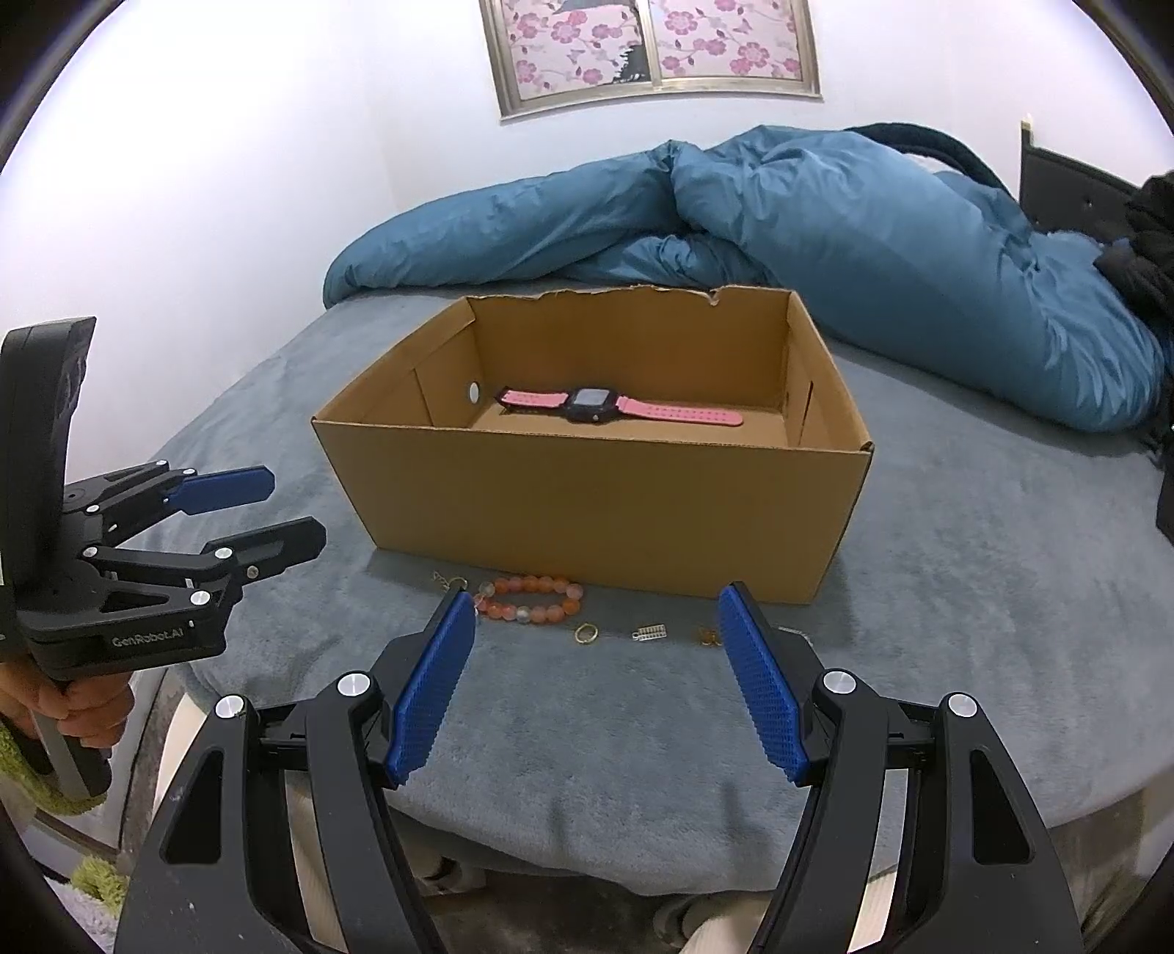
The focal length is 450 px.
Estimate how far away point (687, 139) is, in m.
1.43
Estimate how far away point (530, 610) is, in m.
0.25
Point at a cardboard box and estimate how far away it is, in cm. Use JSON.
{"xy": [446, 475], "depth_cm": 22.0}
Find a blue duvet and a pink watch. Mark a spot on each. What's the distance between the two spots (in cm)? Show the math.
Blue duvet: pixel (927, 269), depth ≈ 31.6 cm
Pink watch: pixel (588, 405), depth ≈ 38.8 cm
Gap across the image ≈ 35.5 cm
Depth gap = 38.8 - 31.6 = 7.2 cm
Distance = sqrt(gap across the image^2 + depth gap^2) = sqrt(35.5^2 + 7.2^2) = 36.2 cm
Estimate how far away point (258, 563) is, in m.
0.12
